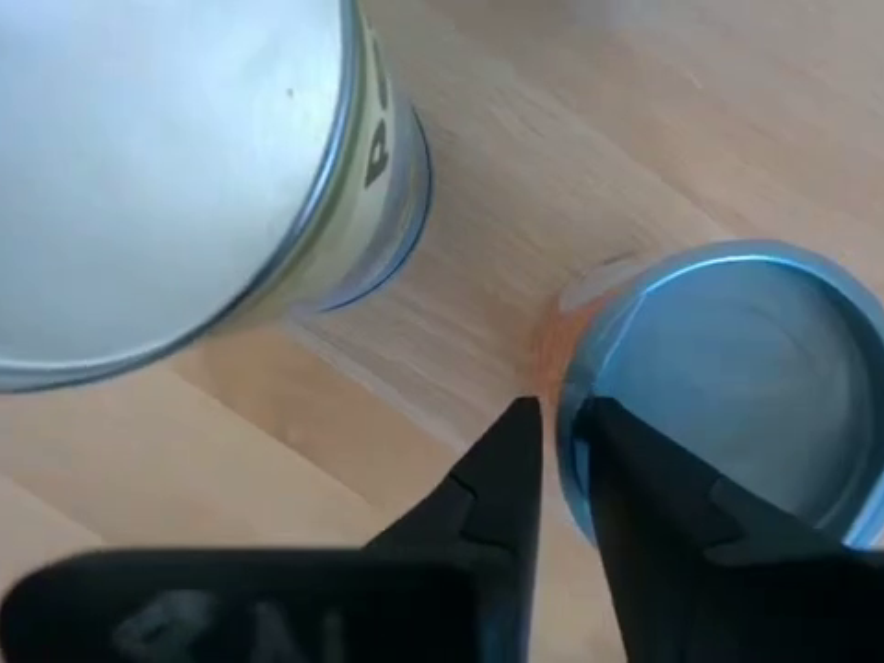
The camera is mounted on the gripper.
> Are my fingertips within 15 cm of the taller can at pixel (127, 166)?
yes
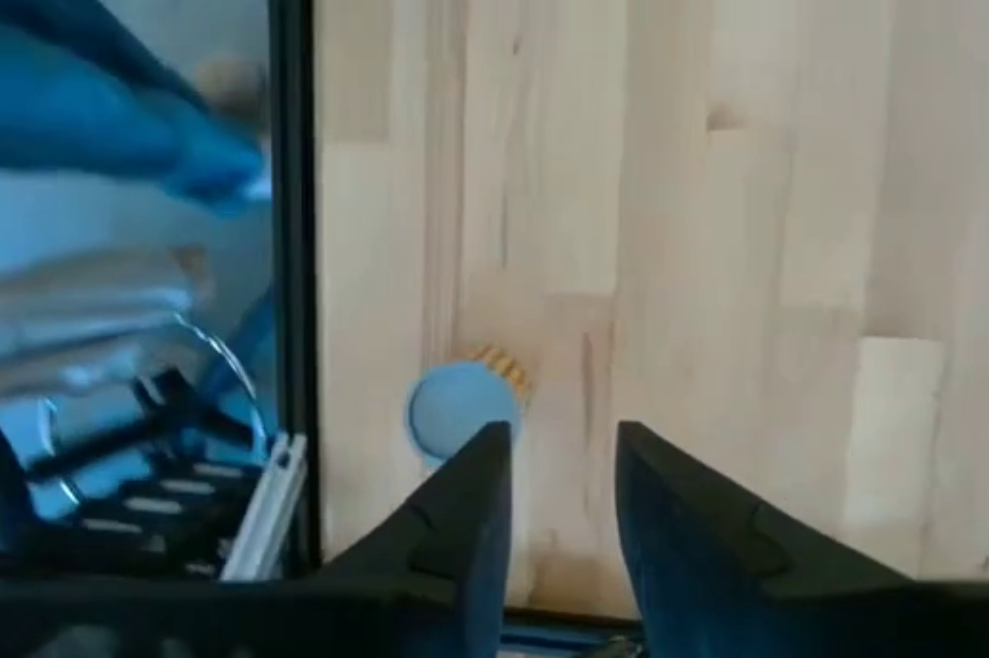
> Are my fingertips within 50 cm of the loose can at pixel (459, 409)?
yes
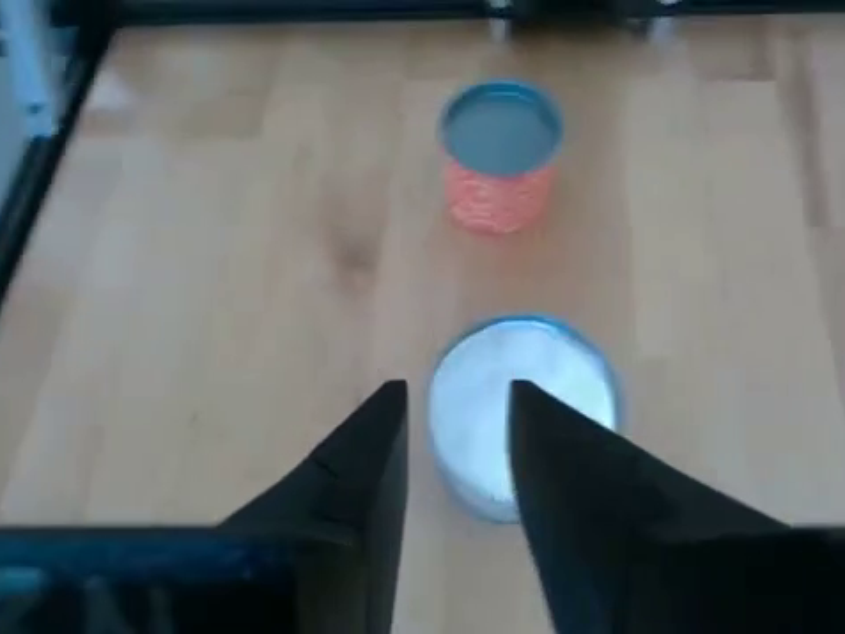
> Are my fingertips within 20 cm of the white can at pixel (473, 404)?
yes
